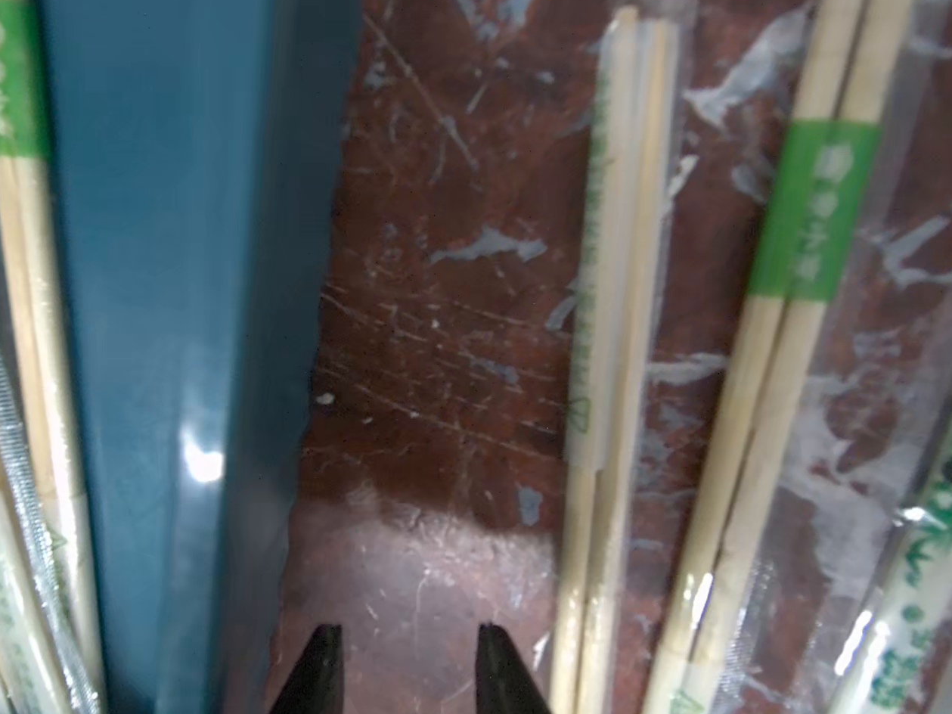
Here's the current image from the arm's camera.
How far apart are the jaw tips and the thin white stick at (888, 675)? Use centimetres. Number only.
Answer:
9.8
